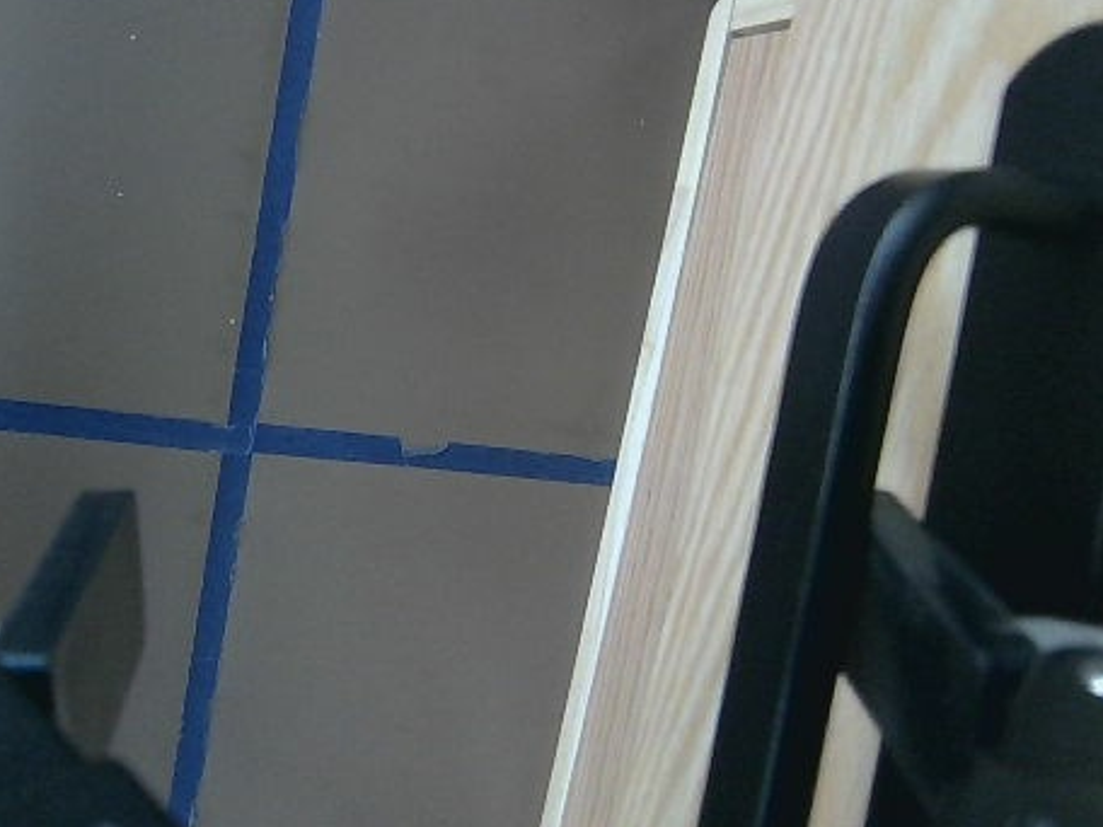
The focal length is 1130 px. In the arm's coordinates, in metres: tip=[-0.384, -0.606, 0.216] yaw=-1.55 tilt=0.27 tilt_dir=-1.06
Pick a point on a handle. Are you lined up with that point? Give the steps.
Handle: pixel (797, 542)
Spot straight below the gripper: (290, 323)
Gap right in the picture ~ 0.028 m
Gap up in the picture ~ 0.005 m (measured in the arm's xy plane; from this camera angle, the point appears below the landing spot)
Picture right, in the arm's axes = (cos(yaw), sin(yaw)) = (cos(-1.55), sin(-1.55)) = (0.021, -1.000)
Picture up, in the arm's axes = (-sin(yaw), cos(yaw)) = (1.000, 0.021)
Move = gap right * picture right + gap up * picture up = 0.028 * (0.021, -1.000) + 0.005 * (1.000, 0.021) = (0.006, -0.028) m
Goal = tip + move = (-0.384, -0.606) + (0.006, -0.028) = (-0.378, -0.634) m
Distance to move = sqrt(0.006**2 + (-0.028)**2) = 0.029 m
Lined up (within 0.02 m)? 0.029 >= 0.02, so no
